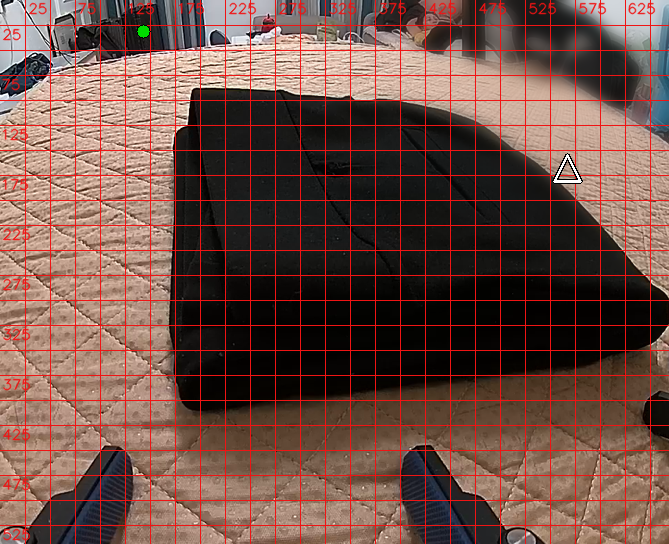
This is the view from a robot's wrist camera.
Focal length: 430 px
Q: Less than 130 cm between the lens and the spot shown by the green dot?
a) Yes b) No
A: b)
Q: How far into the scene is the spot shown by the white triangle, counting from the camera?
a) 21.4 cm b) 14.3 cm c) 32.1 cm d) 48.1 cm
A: c)
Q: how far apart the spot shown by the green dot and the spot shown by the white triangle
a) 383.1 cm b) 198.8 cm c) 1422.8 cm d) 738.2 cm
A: a)
